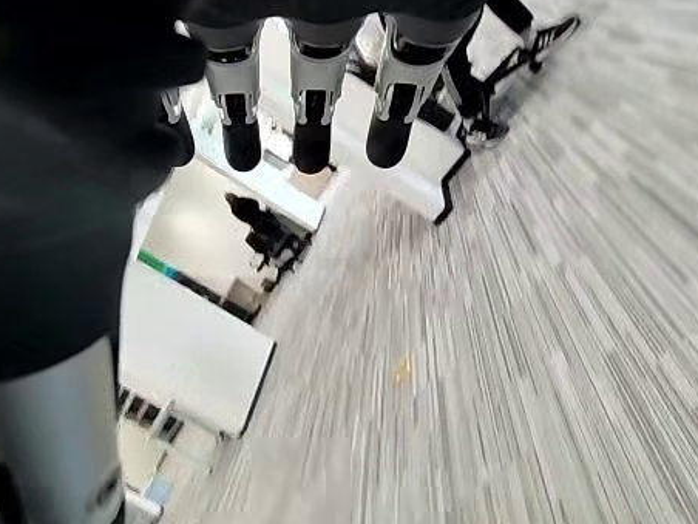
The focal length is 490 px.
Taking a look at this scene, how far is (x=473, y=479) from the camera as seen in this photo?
1.21 m

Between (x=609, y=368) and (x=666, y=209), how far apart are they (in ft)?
1.25

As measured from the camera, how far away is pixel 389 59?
0.12 metres

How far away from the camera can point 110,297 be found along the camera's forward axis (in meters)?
0.07

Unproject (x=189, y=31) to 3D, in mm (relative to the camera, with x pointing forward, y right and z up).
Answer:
(114, -39, 56)

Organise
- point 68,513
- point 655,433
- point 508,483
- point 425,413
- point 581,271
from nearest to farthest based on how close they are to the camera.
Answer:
point 68,513, point 655,433, point 508,483, point 581,271, point 425,413

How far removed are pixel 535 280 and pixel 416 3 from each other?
146.6 centimetres

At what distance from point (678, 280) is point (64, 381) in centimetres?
116.2

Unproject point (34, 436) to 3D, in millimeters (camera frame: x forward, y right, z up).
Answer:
(67, -47, -26)

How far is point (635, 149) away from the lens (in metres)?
1.40

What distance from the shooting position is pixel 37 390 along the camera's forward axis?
0.214 ft

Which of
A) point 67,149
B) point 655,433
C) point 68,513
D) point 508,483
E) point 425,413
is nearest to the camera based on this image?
point 67,149

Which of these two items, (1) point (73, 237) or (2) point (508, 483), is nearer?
(1) point (73, 237)

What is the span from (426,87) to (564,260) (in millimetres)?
1370

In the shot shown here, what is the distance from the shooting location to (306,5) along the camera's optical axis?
0.07 meters

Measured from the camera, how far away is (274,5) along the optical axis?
2.89 inches

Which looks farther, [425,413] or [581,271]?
[425,413]

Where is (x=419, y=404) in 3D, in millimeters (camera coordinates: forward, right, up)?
(1624, 220, -460)

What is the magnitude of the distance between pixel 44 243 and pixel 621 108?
5.882 ft

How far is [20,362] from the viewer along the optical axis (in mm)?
62

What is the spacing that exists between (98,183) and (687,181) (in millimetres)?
1329

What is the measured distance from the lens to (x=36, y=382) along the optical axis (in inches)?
2.54

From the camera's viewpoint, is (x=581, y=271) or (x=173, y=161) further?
(x=581, y=271)
